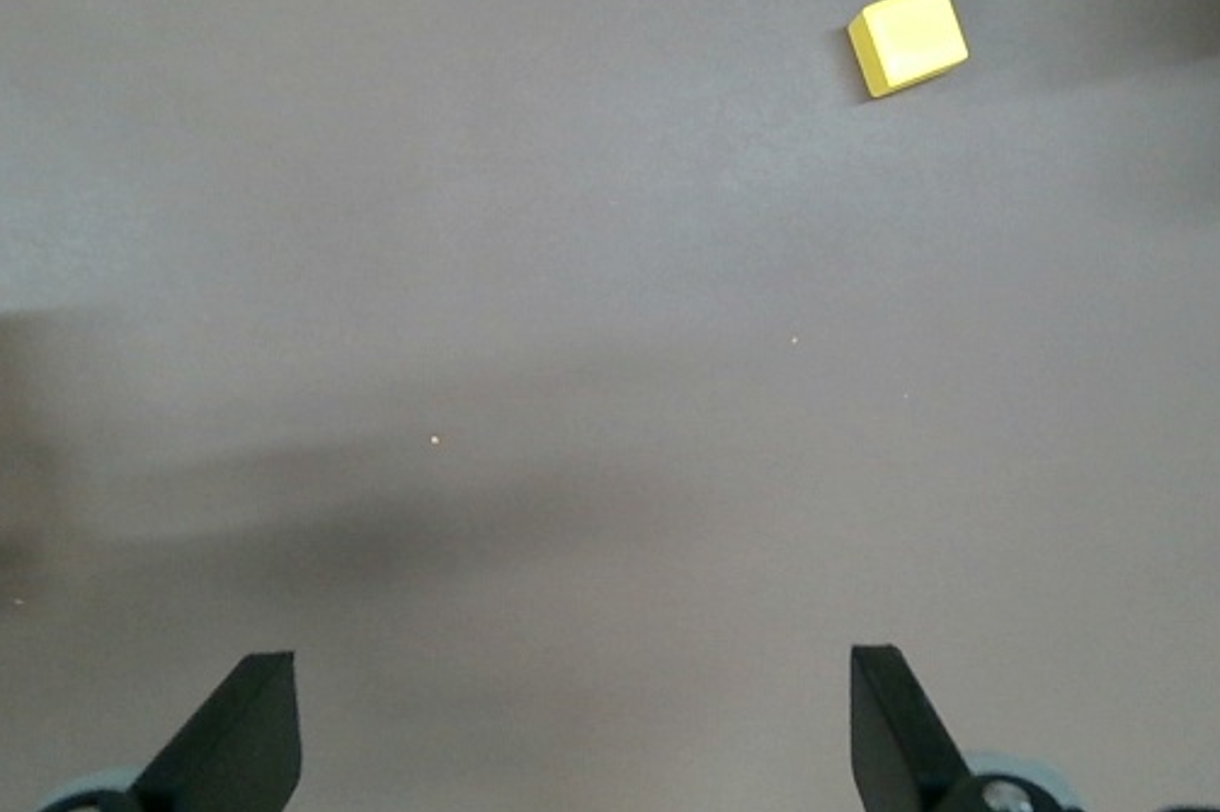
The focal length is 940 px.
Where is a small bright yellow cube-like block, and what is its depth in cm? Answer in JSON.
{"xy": [908, 39], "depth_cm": 54.8}
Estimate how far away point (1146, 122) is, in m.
0.593
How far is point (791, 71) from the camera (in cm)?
59.6
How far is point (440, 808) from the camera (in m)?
0.654
